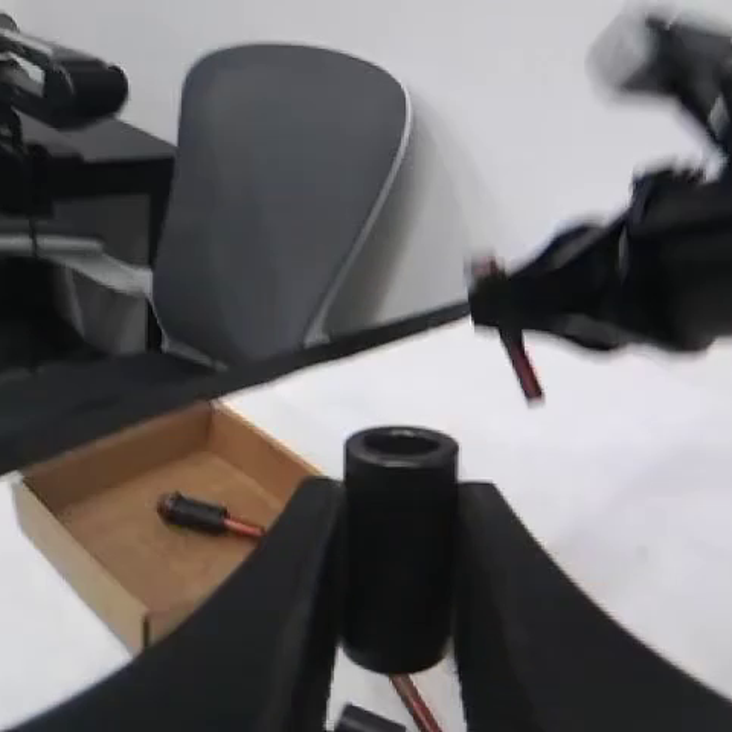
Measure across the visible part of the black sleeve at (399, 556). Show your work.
Actual span ≈ 3.5 cm
Endpoints: (399, 674), (401, 427)
Apparent span = √((401 − 399)² + (674 − 427)²) = 247 px
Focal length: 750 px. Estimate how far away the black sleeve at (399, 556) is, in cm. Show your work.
Depth = focal length × actual span ÷ apparent span = 750 × 3.5 ÷ 247 = 10.6 cm
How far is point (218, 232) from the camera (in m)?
1.153
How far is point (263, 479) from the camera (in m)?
0.552
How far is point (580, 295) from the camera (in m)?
0.266
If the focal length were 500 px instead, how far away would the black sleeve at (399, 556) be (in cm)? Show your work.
Depth = focal length × actual span ÷ apparent span = 500 × 3.5 ÷ 247 = 7.1 cm
